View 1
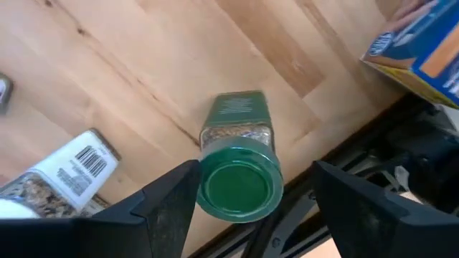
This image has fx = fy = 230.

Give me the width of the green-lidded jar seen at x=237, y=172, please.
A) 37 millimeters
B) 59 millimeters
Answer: A)
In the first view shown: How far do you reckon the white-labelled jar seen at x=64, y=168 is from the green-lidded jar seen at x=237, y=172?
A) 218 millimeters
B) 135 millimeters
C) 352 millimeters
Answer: B)
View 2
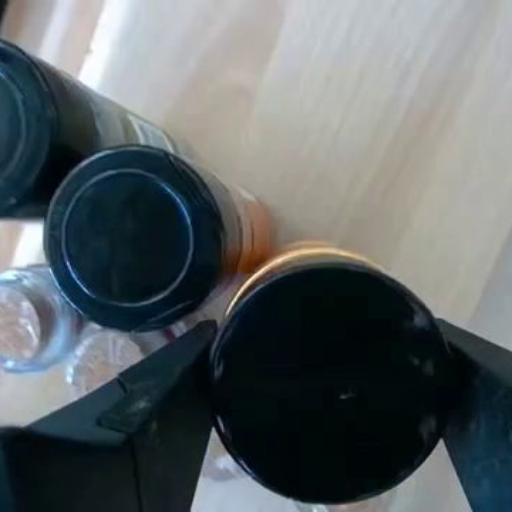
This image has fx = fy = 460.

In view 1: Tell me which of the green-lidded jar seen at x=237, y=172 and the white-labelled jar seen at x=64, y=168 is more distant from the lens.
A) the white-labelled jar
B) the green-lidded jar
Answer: A)
